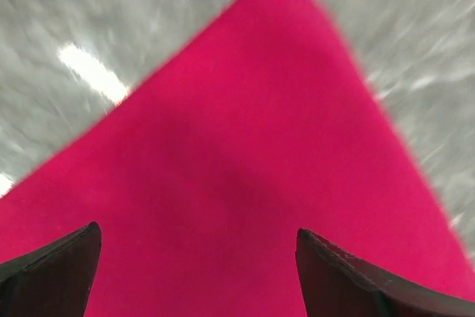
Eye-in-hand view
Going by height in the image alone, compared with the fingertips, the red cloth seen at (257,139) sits higher.
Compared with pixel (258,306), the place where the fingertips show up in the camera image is higher.
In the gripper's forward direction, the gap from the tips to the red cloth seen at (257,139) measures 4.1 in.
